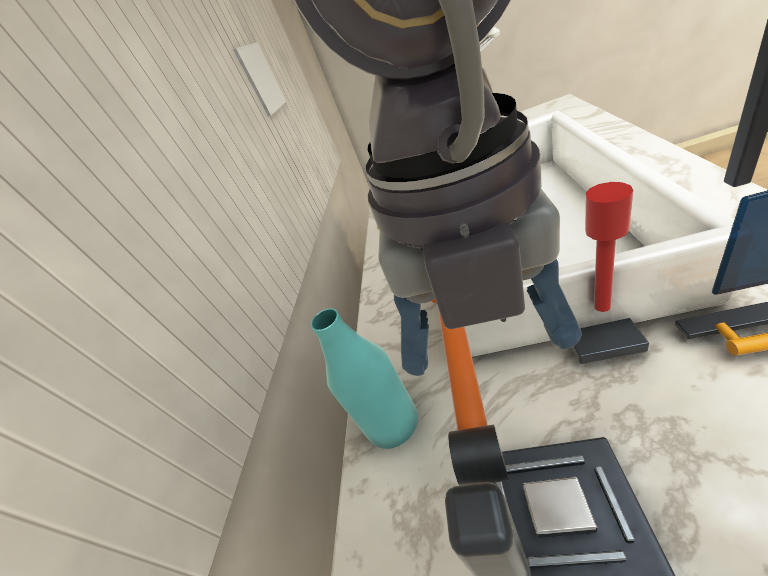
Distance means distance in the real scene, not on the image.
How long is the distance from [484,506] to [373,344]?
0.280 metres

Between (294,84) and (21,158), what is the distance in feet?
3.871

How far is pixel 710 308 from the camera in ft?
1.647

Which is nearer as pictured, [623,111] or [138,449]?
[138,449]

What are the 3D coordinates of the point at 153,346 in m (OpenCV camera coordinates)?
(-0.326, 0.083, 0.484)

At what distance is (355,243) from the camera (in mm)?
1720

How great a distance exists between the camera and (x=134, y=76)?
0.579 m

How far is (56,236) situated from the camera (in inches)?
15.81

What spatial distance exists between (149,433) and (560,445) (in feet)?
1.716

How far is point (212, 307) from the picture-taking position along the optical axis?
2.013 ft

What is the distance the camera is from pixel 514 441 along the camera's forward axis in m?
0.460

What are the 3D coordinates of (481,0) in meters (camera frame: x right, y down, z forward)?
(0.024, -0.070, 0.084)

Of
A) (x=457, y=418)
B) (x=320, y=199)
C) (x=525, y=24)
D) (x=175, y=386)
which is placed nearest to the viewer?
(x=457, y=418)

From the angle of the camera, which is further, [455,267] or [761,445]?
[761,445]

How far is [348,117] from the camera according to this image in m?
2.149

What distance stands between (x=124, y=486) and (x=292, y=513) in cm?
41.9

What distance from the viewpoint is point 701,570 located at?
319 mm

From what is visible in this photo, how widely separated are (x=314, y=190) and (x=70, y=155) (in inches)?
33.87

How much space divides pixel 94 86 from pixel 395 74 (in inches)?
24.96

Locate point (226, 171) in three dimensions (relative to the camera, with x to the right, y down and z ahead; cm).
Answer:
(-35.2, -26.0, 76.3)

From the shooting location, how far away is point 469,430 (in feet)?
0.974

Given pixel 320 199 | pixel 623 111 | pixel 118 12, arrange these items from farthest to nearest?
pixel 623 111
pixel 320 199
pixel 118 12

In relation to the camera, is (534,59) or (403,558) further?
(534,59)
